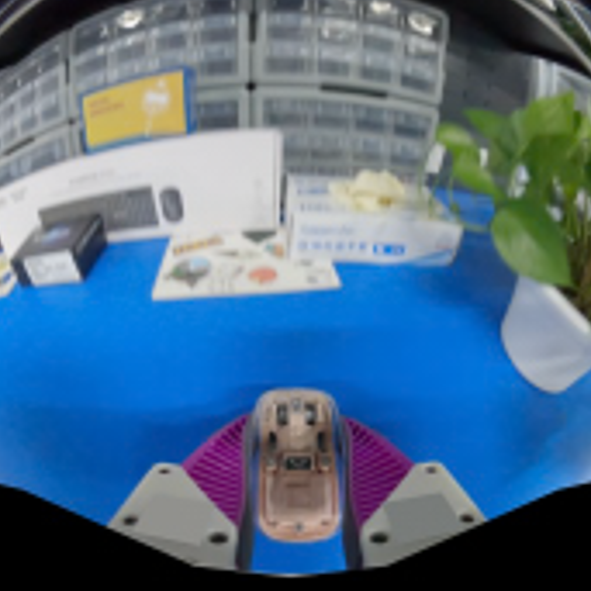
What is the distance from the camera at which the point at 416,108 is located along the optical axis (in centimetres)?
37.1

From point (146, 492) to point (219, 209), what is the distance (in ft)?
1.203

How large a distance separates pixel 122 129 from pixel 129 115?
0.021 m

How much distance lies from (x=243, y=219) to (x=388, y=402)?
29.9 cm

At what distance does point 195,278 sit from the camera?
0.337 metres

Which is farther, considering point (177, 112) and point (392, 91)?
point (392, 91)

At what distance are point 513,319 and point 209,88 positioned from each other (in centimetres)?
47.0

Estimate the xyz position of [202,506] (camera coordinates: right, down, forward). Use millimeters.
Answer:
(-29, 67, 75)

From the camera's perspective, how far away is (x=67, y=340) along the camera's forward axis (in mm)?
255

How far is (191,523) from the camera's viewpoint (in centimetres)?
6.6

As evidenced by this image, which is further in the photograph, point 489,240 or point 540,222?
point 489,240

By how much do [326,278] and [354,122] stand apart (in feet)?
0.799

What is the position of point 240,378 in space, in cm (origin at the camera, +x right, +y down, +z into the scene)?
(-4.6, 6.8, 24.1)

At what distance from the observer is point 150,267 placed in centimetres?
35.2

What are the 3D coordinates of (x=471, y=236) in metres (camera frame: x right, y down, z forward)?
(0.307, -0.104, 0.456)

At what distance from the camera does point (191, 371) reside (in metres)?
0.243

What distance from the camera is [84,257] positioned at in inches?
12.88

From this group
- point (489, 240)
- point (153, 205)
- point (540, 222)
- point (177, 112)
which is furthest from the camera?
point (489, 240)

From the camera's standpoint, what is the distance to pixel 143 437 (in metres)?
0.193

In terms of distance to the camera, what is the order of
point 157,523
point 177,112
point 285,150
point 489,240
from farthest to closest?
point 489,240 → point 285,150 → point 177,112 → point 157,523

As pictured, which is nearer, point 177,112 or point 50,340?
point 50,340

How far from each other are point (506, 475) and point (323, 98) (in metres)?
0.485

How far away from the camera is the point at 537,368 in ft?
0.726
